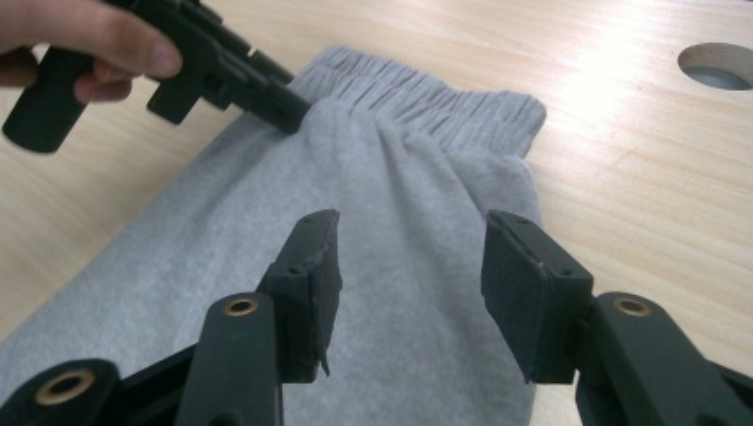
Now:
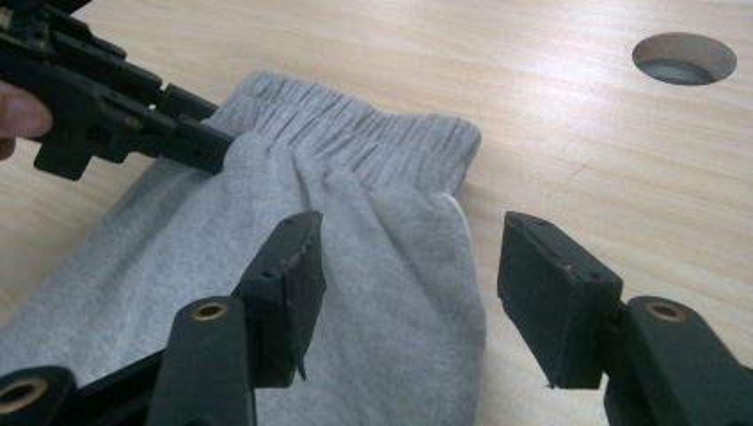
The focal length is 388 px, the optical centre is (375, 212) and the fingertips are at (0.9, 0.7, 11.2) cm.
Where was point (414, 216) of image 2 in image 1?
[489, 173]
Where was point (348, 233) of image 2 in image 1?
[428, 184]
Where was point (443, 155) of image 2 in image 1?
[513, 125]
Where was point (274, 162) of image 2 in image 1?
[356, 123]
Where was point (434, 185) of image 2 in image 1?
[504, 150]
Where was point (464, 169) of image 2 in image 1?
[530, 140]
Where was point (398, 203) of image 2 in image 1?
[474, 161]
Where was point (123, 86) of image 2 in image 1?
[226, 45]
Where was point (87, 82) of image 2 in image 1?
[208, 37]
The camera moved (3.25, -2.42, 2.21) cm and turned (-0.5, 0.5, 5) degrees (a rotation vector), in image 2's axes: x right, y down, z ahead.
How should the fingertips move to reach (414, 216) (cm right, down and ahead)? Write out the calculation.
In image 1: (489, 173)
Lens distortion: small
Corrected for the turn = (489, 173) rotated by (0.5, -0.5, -5) degrees = (481, 160)
Parallax in x = 481 - 414 = 67 px
Pixels from centre = 481 - 375 = 106 px
Depth = (focal length · move right - pixels from centre · move ahead) / parallax = (388 · 3.25 - 106 · 2.21) / 67 = (1261 - 234.26) / 67 = 1026.74 / 67 = 15.3 cm
Right of the camera = (x - centre x) · depth / focal length = (414 - 375) · 15.3 / 388 = 1.5 cm
Down from the camera = (y - centre y) · depth / focal length = (216 - 212) · 15.3 / 388 = 0.2 cm
From the fingertips = (right, down, depth) - fingertips = (1.5, 0.2, 15.3) - (0.9, 0.7, 11.2) = (0.6, -0.5, 4.1) cm
Is that point where the fingertips would close? no
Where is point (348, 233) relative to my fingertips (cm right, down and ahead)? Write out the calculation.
In image 1: (428, 184)
Lens distortion: small
Corrected for the turn = (428, 184) rotated by (0.5, -0.5, -5) degrees = (422, 176)
Parallax in x = 422 - 348 = 74 px
Pixels from centre = 422 - 375 = 47 px
Depth = (focal length · move right - pixels from centre · move ahead) / parallax = (388 · 3.25 - 47 · 2.21) / 74 = (1261 - 103.87) / 74 = 1157.13 / 74 = 15.6 cm
Right of the camera = (x - centre x) · depth / focal length = (348 - 375) · 15.6 / 388 = -1.1 cm
Down from the camera = (y - centre y) · depth / focal length = (233 - 212) · 15.6 / 388 = 0.8 cm
From the fingertips = (right, down, depth) - fingertips = (-1.1, 0.8, 15.6) - (0.9, 0.7, 11.2) = (-2.0, 0.1, 4.4) cm
Is that point where the fingertips would close? no
